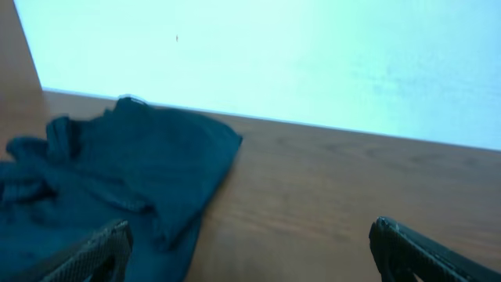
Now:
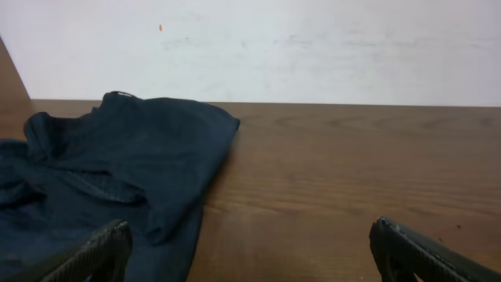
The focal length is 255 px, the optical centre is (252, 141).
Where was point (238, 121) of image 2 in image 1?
[241, 138]
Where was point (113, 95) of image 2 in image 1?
[127, 101]
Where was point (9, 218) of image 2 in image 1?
[27, 213]
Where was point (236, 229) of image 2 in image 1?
[230, 243]
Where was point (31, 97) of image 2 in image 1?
[43, 88]
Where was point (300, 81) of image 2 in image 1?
[303, 104]
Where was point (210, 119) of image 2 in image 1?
[216, 135]
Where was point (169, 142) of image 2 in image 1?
[176, 153]
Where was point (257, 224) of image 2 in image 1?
[250, 240]
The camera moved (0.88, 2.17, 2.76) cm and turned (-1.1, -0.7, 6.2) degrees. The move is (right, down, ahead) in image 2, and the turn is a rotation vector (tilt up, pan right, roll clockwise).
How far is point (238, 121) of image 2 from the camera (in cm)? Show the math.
Same point in image 1: (241, 138)
Lens distortion: small
Corrected for the turn = (241, 138) rotated by (1.1, 0.7, -6.2) degrees = (244, 134)
Disparity in y = 134 − 121 = 13 px
Pixels from centre = 134 − 141 = -7 px
Depth = (focal length × move down − pixels from centre × move ahead) / disparity = (255 × 2.17 − (-7) × 2.76) / 13 = (553.35 − (-19.32)) / 13 = 572.67 / 13 = 44.1 cm
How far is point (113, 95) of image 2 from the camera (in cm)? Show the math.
Same point in image 1: (127, 101)
Lens distortion: small
Corrected for the turn = (127, 101) rotated by (1.1, 0.7, -6.2) degrees = (127, 110)
Disparity in y = 110 − 95 = 15 px
Pixels from centre = 110 − 141 = -31 px
Depth = (focal length × move down − pixels from centre × move ahead) / disparity = (255 × 2.17 − (-31) × 2.76) / 15 = (553.35 − (-85.56)) / 15 = 638.91 / 15 = 42.6 cm
